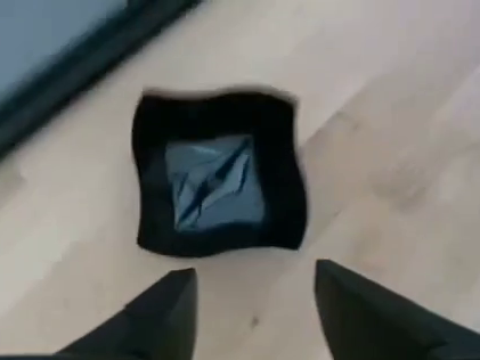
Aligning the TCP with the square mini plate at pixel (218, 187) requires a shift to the left.
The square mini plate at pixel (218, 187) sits 226 mm from the camera.
